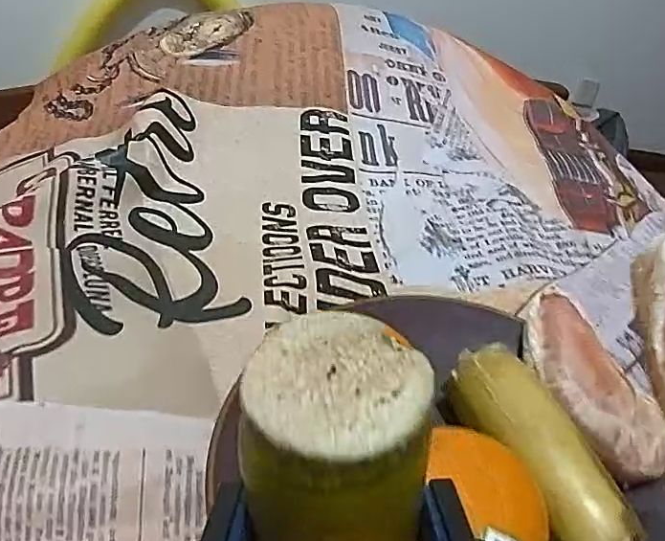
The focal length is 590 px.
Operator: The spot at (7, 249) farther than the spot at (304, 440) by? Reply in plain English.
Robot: About 21.1 centimetres.
